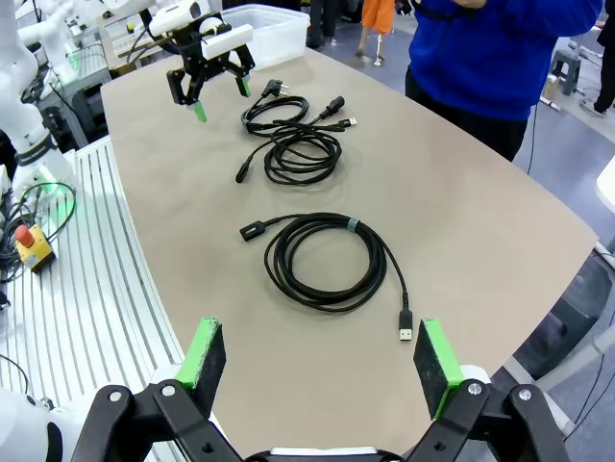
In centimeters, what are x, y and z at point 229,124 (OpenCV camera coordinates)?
(-16.0, -22.5, 65.7)

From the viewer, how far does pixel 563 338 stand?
91.6 cm

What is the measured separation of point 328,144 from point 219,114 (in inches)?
10.78

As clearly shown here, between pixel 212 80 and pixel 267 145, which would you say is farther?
pixel 212 80

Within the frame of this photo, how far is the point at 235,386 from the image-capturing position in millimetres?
336

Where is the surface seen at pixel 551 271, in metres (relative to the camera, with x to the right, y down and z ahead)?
(0.333, 0.046, 0.401)

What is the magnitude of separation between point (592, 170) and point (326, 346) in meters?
2.607

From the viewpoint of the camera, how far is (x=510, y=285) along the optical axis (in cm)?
39.4

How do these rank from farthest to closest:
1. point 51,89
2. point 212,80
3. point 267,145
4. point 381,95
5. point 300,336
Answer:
point 51,89
point 212,80
point 381,95
point 267,145
point 300,336

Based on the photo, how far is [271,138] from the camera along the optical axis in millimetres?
589

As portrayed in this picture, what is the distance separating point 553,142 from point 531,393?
278.4 centimetres

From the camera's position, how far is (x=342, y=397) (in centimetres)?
32.4

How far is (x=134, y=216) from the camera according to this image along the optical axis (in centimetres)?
50.7

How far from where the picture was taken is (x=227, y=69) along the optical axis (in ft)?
1.704

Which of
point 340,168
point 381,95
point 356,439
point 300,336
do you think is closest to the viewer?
point 356,439

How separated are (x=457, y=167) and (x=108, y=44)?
2.366m

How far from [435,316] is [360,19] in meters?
4.323

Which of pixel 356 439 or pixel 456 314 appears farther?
pixel 456 314

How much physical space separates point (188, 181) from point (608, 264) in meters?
1.960

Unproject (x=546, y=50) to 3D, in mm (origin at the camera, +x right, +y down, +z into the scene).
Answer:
(523, -415, 565)

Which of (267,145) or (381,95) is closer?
(267,145)

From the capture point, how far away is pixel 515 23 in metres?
0.507

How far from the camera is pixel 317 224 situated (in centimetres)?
46.3
